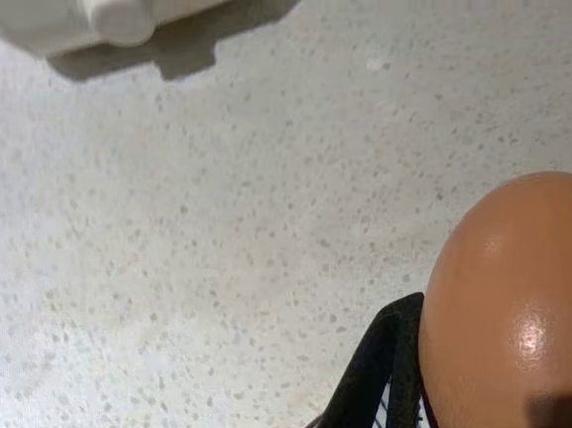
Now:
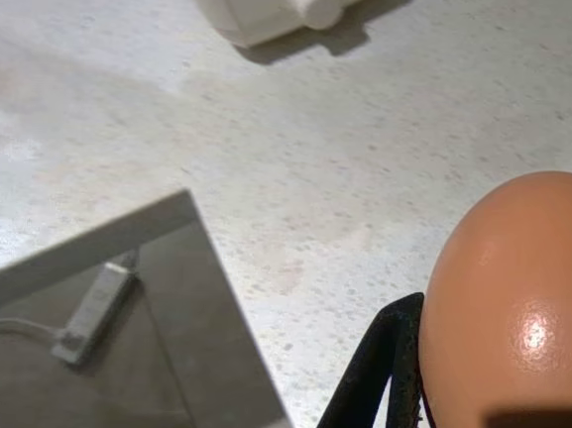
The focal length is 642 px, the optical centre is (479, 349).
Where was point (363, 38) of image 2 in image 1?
[209, 60]
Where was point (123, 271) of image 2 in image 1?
hidden
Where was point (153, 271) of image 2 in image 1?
hidden
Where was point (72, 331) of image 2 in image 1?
hidden
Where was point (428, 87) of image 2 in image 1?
[276, 135]
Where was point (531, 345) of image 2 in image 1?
moved
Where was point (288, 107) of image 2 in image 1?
[91, 141]
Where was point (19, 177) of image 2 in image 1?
out of view
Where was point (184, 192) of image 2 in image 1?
out of view
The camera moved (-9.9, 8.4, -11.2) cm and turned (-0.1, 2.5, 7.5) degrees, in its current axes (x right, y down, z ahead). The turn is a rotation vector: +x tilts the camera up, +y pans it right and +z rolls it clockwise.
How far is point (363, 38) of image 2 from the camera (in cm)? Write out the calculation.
Same point in image 1: (209, 60)
Lens distortion: small
Corrected for the turn = (209, 60) rotated by (0.1, -2.5, -7.5) degrees = (139, 93)
Shift in x = 139 − 363 = -224 px
Pixels from centre = 139 − 479 = -340 px
Depth = (focal length × move right − pixels from centre × move ahead) / shift = (642 × (-9.9) − (-340) × (-11.2)) / (-224) = (-6355.8 − 3808) / (-224) = -10163.8 / (-224) = 45.4 cm
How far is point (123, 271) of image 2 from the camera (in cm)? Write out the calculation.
Same point in image 1: hidden, so can't triangulate
Depth by eye ≈ 128.7 cm
